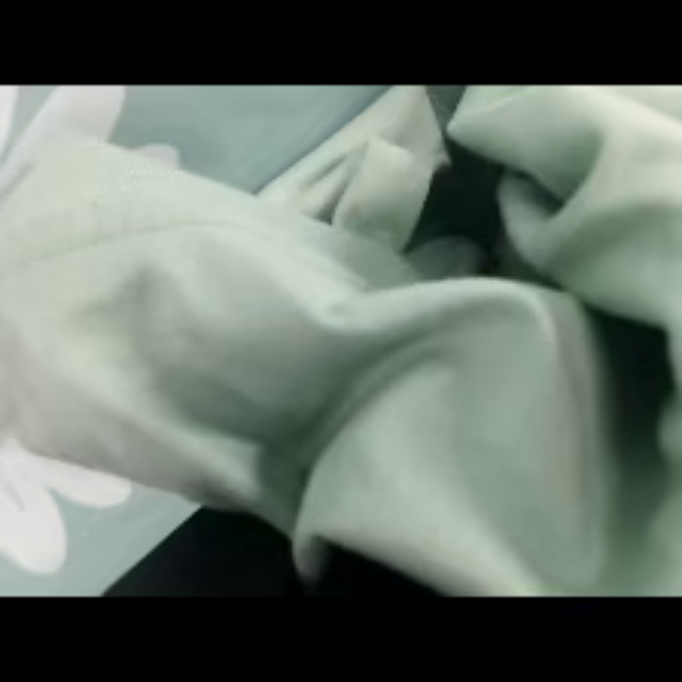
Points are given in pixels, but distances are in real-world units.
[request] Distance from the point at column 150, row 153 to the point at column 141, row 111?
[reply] 8 mm.
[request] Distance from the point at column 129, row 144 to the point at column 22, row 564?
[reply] 94 mm.
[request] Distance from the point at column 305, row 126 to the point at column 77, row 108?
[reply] 54 mm.
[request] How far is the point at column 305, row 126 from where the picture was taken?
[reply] 168 mm.
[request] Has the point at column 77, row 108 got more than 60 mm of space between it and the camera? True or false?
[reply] True.
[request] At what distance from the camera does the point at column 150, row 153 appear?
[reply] 147 mm.
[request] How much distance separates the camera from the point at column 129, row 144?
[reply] 143 mm.
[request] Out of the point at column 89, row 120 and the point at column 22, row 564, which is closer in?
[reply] The point at column 89, row 120.
